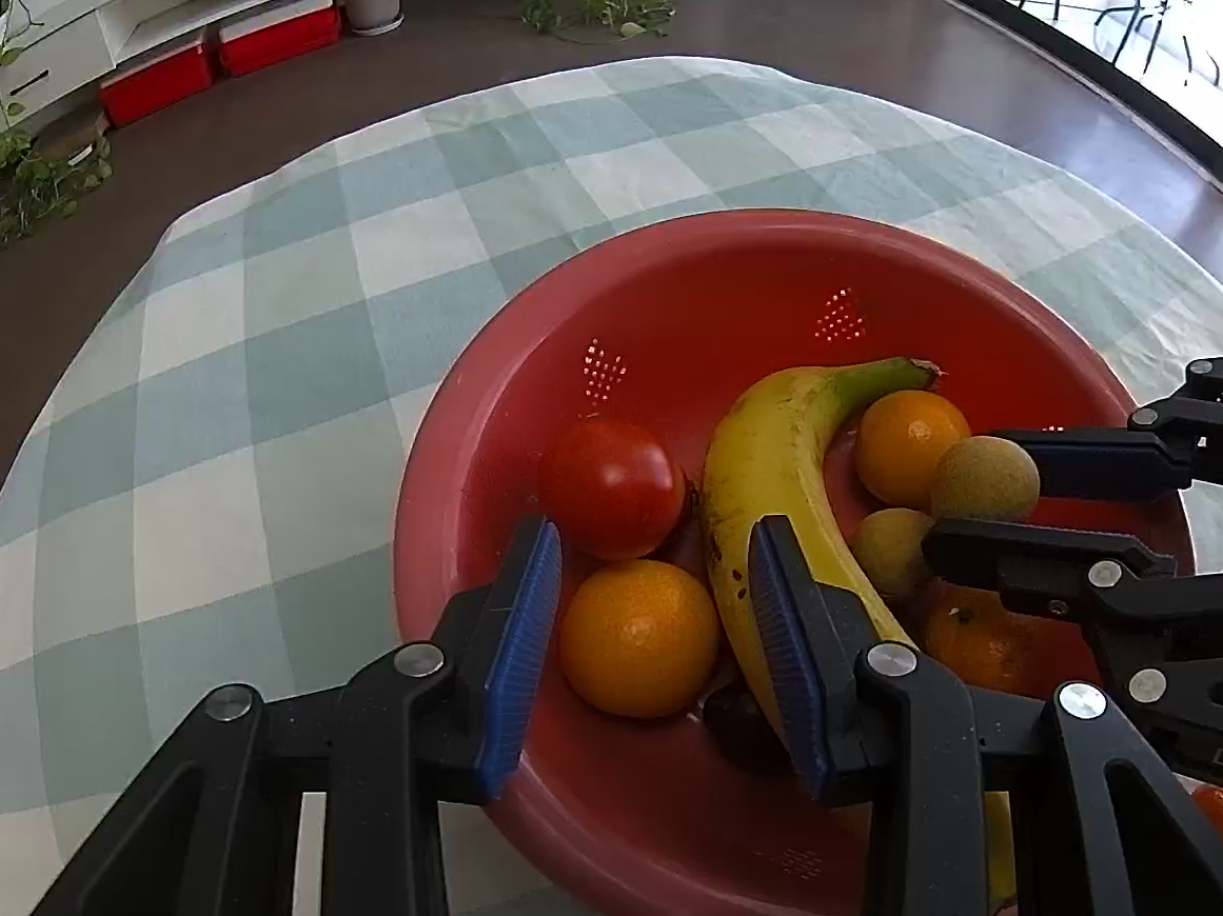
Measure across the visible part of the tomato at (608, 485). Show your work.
Physical size ~ 3.4 cm
Edge pixels: (560, 436), (664, 541)
Size in the image = sqrt((664 - 560)**2 + (541 - 436)**2) = 148 px
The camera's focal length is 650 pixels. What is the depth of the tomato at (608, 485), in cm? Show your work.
Depth = focal length * physical size / size in the image = 650 * 3.4 / 148 = 14.9 cm
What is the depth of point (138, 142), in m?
1.235
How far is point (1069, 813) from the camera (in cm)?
4.8
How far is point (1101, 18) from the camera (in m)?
1.817
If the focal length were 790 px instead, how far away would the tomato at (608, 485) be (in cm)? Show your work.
Depth = focal length * physical size / size in the image = 790 * 3.4 / 148 = 18.1 cm
